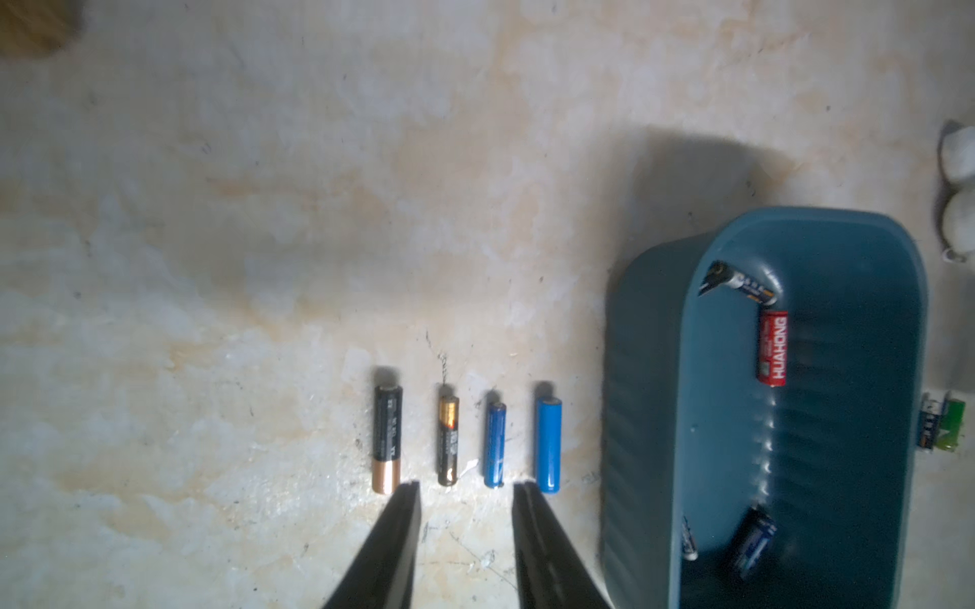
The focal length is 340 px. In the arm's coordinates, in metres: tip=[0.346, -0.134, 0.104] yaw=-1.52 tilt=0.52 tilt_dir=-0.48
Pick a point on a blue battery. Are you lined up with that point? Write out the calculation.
Blue battery: at (550, 407)
Going straight down, the gripper lands at: (431, 402)
Offset right in the picture ≈ 0.063 m
Offset up in the picture ≈ -0.005 m
Picture right, in the arm's axes = (cos(yaw), sin(yaw)) = (cos(-1.52), sin(-1.52)) = (0.051, -0.999)
Picture up, in the arm's axes = (-sin(yaw), cos(yaw)) = (0.999, 0.051)
Move = offset right * picture right + offset up * picture up = 0.063 * (0.051, -0.999) + (-0.005) * (0.999, 0.051) = (-0.002, -0.063) m
Goal = tip + move = (0.346, -0.134) + (-0.002, -0.063) = (0.344, -0.197) m
Length of the move = sqrt((-0.002)^2 + (-0.063)^2) = 0.063 m
Lined up (within 0.02 m)? 0.063 >= 0.02, so no
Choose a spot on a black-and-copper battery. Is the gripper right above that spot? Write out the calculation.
Black-and-copper battery: at (387, 424)
Going straight down, the gripper lands at: (431, 402)
Offset right in the picture ≈ -0.022 m
Offset up in the picture ≈ -0.005 m
Picture right, in the arm's axes = (cos(yaw), sin(yaw)) = (cos(-1.52), sin(-1.52)) = (0.051, -0.999)
Picture up, in the arm's axes = (-sin(yaw), cos(yaw)) = (0.999, 0.051)
Move = offset right * picture right + offset up * picture up = -0.022 * (0.051, -0.999) + (-0.005) * (0.999, 0.051) = (-0.006, 0.022) m
Goal = tip + move = (0.346, -0.134) + (-0.006, 0.022) = (0.340, -0.112) m
Length of the move = sqrt((-0.006)^2 + 0.022^2) = 0.023 m
Lined up (within 0.02 m)? 0.023 >= 0.02, so no
